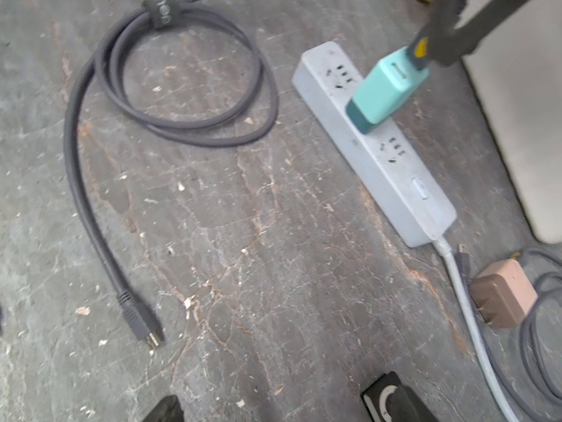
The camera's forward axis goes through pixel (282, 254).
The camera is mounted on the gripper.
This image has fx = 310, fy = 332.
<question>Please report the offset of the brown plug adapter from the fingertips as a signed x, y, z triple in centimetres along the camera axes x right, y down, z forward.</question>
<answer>(18.3, -1.7, 15.9)</answer>
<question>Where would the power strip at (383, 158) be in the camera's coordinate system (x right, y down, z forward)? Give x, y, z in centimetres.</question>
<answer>(8.1, -6.4, 24.1)</answer>
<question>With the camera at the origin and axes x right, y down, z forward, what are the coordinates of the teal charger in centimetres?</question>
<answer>(7.5, -10.2, 20.0)</answer>
